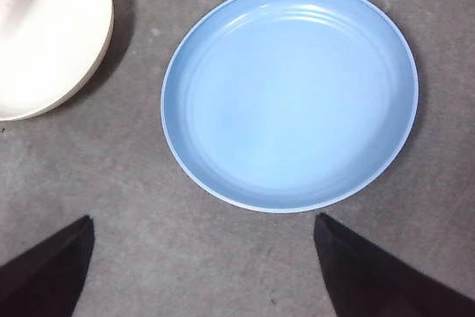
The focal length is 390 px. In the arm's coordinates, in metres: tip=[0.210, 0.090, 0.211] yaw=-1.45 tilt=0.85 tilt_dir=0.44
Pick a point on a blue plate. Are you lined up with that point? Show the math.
Blue plate: pixel (292, 95)
Where the gripper would land if lowered vertically: (288, 277)
Offset right in the picture ≈ 0.016 m
Offset up in the picture ≈ 0.142 m
Picture right, in the arm's axes = (cos(yaw), sin(yaw)) = (cos(-1.45), sin(-1.45)) = (0.121, -0.993)
Picture up, in the arm's axes = (-sin(yaw), cos(yaw)) = (0.993, 0.121)
Move = offset right × picture right + offset up × picture up = 0.016 × (0.121, -0.993) + 0.142 × (0.993, 0.121) = (0.143, 0.001) m
Target = tip + move = (0.210, 0.090) + (0.143, 0.001) = (0.353, 0.091) m
Distance to move = √(0.143² + 0.001²) = 0.143 m
Lined up (within 0.02 m)? 0.143 ≥ 0.02, so no
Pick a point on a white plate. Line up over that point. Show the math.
White plate: pixel (30, 34)
Where the gripper would land if lowered vertically: (288, 277)
Offset right in the picture ≈ -0.257 m
Offset up in the picture ≈ 0.254 m
Picture right, in the arm's axes = (cos(yaw), sin(yaw)) = (cos(-1.45), sin(-1.45)) = (0.121, -0.993)
Picture up, in the arm's axes = (-sin(yaw), cos(yaw)) = (0.993, 0.121)
Move = offset right × picture right + offset up × picture up = -0.257 × (0.121, -0.993) + 0.254 × (0.993, 0.121) = (0.221, 0.286) m
Target = tip + move = (0.210, 0.090) + (0.221, 0.286) = (0.431, 0.376) m
Distance to move = √(0.221² + 0.286²) = 0.361 m
Lined up before the move (within 0.02 m)? 0.361 ≥ 0.02, so no
